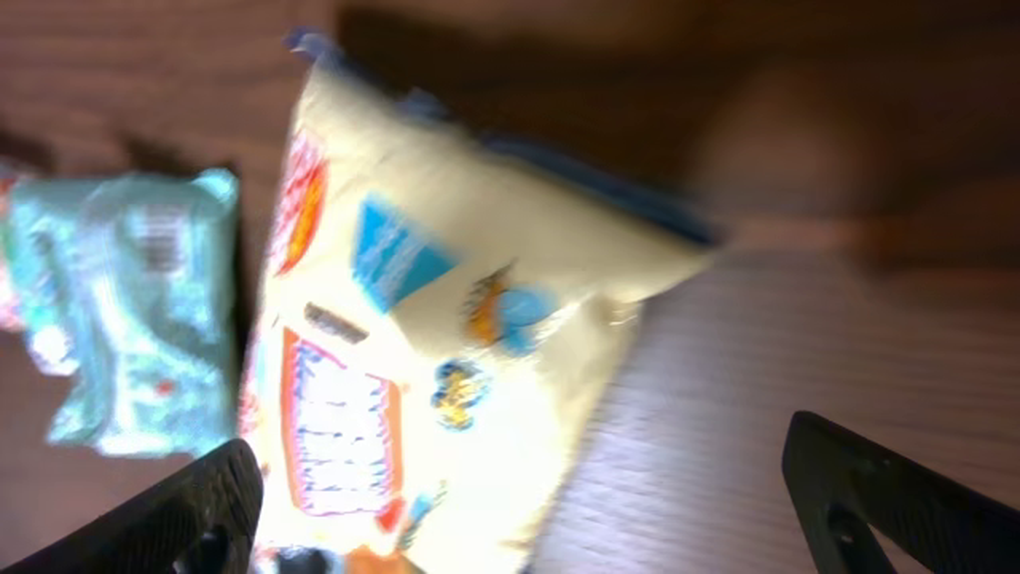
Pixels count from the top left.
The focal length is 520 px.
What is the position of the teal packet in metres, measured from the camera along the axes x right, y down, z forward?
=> (-0.138, -0.013, 0.185)
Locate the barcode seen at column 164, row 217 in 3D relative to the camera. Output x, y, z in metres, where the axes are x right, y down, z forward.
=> (-0.125, -0.025, 0.189)
